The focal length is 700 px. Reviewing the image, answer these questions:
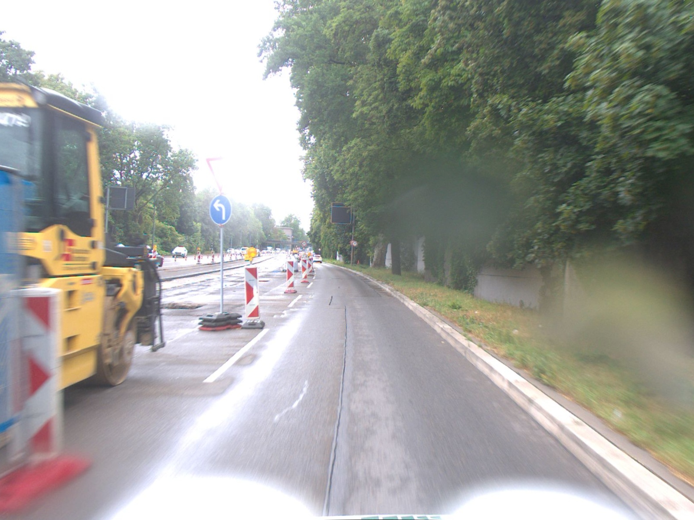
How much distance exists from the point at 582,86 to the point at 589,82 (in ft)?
0.80

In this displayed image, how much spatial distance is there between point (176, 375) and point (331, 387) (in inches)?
83.7

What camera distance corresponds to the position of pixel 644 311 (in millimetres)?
15354

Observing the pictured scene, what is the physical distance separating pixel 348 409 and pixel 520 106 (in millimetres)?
10035

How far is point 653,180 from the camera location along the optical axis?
31.2ft

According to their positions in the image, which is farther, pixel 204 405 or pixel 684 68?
pixel 684 68

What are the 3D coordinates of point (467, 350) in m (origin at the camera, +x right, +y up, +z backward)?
(1.94, -1.39, -11.17)

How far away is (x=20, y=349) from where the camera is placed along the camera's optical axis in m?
4.70

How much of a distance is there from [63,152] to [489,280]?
20.3 meters

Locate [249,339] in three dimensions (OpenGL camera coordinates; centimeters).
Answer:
(-179, -139, -1303)

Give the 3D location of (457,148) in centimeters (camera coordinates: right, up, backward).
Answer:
(497, 475, -3119)

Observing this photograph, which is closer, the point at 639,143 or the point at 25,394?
the point at 25,394

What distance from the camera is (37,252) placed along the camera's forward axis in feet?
20.3

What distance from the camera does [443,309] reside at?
17.7 meters

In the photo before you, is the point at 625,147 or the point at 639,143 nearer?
the point at 639,143

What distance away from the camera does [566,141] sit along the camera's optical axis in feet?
41.5

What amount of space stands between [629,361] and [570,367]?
134 cm

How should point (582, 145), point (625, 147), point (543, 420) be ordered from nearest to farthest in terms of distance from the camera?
point (543, 420), point (625, 147), point (582, 145)

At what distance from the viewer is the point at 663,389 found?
7.02m

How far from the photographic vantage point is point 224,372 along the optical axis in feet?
30.6

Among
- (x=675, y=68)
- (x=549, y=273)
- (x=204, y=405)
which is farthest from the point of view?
(x=549, y=273)

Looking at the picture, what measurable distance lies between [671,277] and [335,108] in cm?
3260

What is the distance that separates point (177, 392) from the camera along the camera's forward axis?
26.3 feet
